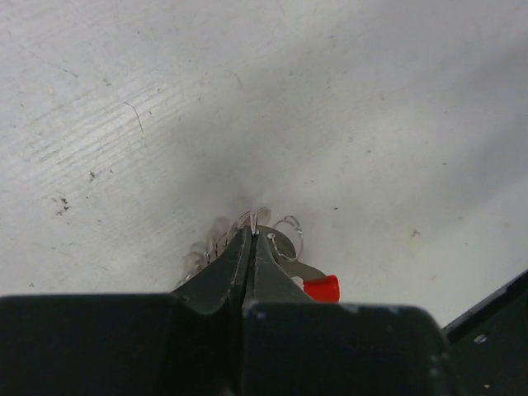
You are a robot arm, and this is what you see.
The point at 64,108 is 0.0 inches above the table.
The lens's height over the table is 8.6 inches.
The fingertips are 3.1 inches off the table.
